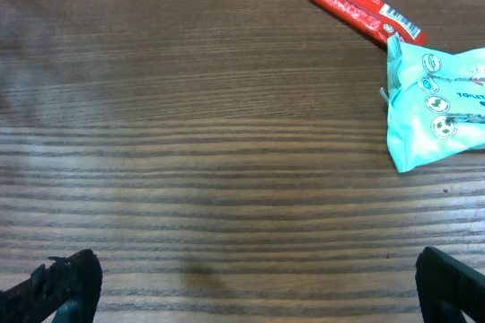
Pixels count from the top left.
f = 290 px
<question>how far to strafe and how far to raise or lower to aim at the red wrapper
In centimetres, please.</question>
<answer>Right by 7.4 centimeters, up by 7.6 centimeters.</answer>
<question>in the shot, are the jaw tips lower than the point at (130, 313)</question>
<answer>No.</answer>
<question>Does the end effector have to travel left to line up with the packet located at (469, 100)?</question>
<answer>No.</answer>
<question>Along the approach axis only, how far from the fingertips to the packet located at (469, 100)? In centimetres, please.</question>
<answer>10.1 centimeters.</answer>
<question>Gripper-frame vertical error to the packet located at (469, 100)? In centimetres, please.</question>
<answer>Up by 3.0 centimeters.</answer>
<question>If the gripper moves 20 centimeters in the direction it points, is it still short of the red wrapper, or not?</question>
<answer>No.</answer>
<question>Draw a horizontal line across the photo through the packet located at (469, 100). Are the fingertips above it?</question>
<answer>No.</answer>
